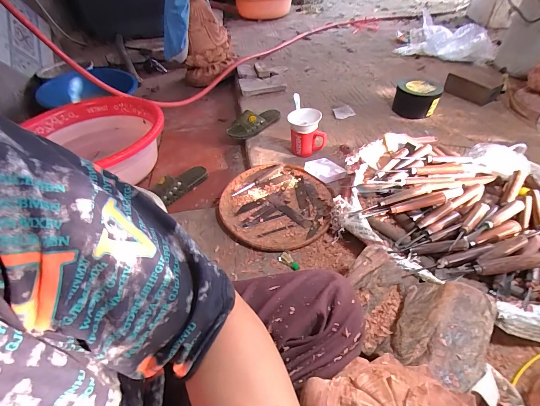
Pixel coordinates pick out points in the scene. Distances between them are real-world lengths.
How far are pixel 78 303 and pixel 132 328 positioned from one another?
0.041m

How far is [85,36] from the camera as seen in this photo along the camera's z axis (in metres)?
1.710

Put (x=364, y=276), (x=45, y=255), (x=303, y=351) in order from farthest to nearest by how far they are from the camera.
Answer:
(x=364, y=276), (x=303, y=351), (x=45, y=255)

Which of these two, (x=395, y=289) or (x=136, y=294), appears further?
(x=395, y=289)

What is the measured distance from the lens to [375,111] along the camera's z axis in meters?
1.065

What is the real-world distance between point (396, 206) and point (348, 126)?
51.0 centimetres

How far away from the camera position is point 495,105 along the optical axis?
1.014 m

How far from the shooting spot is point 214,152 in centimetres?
101.8

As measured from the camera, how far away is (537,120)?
92.1 cm

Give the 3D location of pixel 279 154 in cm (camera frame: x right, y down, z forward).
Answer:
(3.2, -15.8, 92.5)

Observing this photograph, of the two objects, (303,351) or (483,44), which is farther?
(483,44)

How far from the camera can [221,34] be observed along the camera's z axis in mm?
1360

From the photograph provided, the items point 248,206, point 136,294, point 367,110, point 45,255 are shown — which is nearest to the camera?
point 45,255

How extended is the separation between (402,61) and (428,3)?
1.243m

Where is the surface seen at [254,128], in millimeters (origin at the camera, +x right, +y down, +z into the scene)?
(-54, -266, 1012)

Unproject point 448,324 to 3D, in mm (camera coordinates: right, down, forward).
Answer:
(250, 170, 399)

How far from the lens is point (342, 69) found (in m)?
1.422

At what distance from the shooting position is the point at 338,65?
1.466 metres

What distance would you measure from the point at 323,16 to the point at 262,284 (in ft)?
8.001

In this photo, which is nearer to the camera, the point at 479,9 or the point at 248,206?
the point at 248,206

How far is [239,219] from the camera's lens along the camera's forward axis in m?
0.710

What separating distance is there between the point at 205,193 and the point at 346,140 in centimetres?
48.9

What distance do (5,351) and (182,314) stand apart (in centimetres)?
9.2
